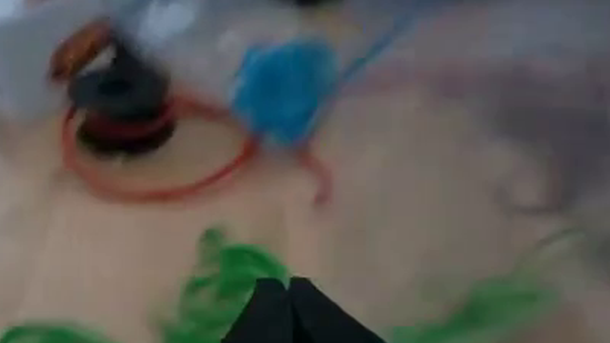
the depth at point 452,151? approximately 32.8 centimetres
Out of point 19,119 and point 346,336, which one is the farther away? point 19,119
Guess how far point 520,136 is from the lens. approximately 34.4 centimetres
Range to point 531,262? approximately 25.5 centimetres
Camera-wise, point 581,325 or point 395,206, which is closer? point 581,325
Please give distance of point 520,136 from point 19,119. approximately 34.2 centimetres
What is the direct line distance between point 581,325 and point 346,336? approximately 19.4 centimetres
